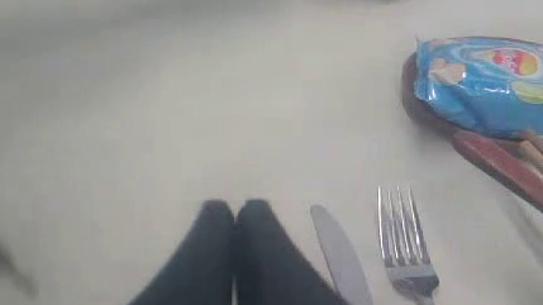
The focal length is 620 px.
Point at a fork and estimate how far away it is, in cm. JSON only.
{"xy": [403, 248], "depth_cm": 35.2}
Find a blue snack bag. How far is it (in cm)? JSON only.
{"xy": [499, 87], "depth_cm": 38.8}
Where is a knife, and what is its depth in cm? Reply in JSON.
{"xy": [349, 282], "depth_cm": 33.6}
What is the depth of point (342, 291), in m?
0.33
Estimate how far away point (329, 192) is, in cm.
39.9
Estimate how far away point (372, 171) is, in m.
0.41
